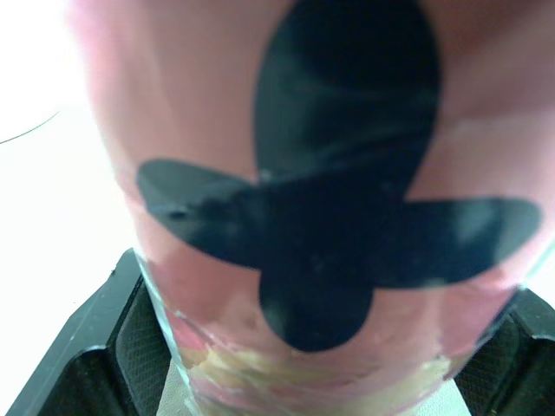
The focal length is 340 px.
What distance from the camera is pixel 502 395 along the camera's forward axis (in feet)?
0.209

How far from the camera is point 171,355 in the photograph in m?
0.076

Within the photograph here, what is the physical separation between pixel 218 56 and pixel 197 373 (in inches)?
2.32

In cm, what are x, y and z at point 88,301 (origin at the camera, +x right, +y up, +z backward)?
(-3.6, -1.8, -6.4)

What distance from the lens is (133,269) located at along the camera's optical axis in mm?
70

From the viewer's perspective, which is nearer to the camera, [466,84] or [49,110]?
[466,84]

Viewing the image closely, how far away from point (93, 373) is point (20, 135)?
0.168 meters

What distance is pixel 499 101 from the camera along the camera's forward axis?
4.3cm

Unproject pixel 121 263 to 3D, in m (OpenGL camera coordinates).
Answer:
(-0.033, -0.012, -0.072)

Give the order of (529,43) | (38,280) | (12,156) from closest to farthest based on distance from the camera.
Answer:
(529,43) < (38,280) < (12,156)

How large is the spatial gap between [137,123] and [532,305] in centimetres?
7.4

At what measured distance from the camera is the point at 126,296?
65mm

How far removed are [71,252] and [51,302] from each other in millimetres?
21

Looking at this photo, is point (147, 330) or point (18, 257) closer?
point (147, 330)

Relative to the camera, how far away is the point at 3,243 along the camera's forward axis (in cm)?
12.1

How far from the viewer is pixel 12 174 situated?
0.153m

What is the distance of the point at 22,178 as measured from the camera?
0.151 m

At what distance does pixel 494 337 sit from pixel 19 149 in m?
0.208

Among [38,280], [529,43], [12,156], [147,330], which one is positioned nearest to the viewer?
[529,43]

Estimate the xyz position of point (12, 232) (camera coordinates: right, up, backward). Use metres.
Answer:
(-0.099, -0.009, -0.125)

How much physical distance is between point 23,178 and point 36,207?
0.084 feet

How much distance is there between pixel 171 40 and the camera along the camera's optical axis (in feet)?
0.131

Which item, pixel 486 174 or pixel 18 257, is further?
pixel 18 257
